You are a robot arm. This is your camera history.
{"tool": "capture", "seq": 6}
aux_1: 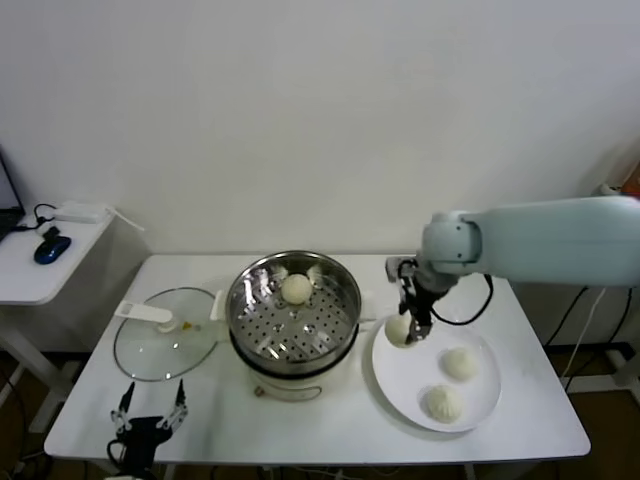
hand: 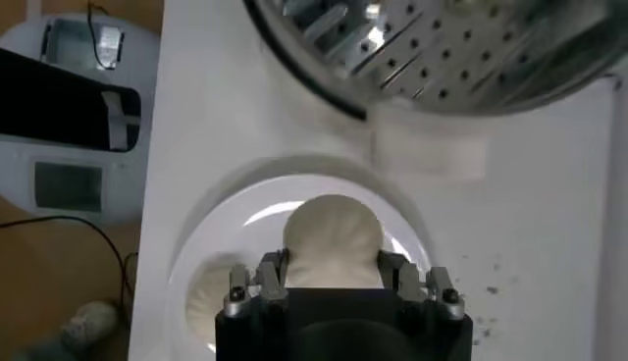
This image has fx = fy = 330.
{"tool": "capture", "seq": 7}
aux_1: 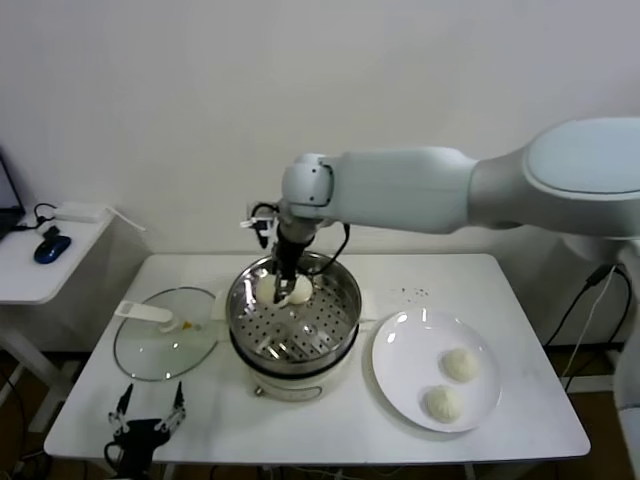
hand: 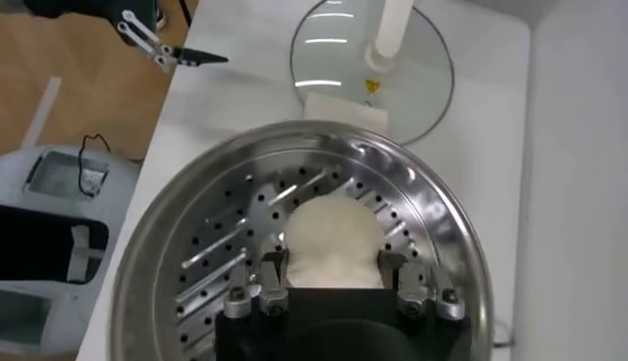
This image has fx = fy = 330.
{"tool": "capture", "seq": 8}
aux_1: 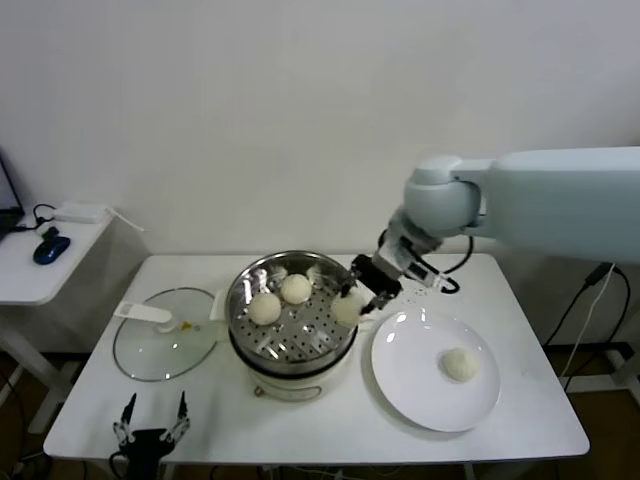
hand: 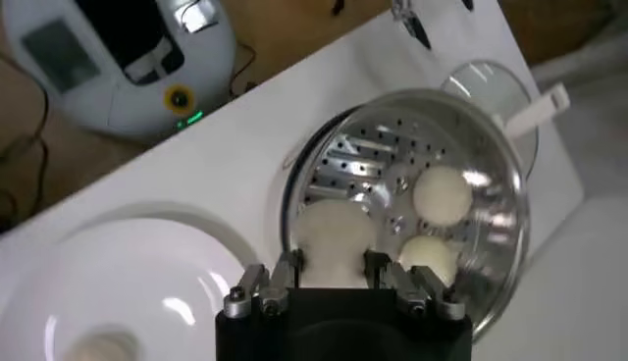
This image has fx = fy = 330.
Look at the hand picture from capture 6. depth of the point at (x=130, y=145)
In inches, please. 33.4 inches
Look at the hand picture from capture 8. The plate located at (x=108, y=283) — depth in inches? 16.8 inches
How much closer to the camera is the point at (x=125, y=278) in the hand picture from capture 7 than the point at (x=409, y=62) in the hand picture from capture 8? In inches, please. 15.2 inches
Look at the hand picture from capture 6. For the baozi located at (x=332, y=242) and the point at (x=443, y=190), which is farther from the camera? the point at (x=443, y=190)
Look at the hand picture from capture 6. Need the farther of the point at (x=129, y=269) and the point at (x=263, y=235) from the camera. the point at (x=129, y=269)
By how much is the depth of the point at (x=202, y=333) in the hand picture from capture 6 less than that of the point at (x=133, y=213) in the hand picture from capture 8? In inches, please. 4.6 inches
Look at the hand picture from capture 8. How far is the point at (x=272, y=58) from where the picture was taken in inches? 50.6 inches
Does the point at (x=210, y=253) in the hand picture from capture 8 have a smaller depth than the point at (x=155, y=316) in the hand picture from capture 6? nope
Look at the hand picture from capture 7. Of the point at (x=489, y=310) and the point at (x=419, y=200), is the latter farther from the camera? yep
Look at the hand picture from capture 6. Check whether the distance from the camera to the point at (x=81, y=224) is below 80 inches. yep
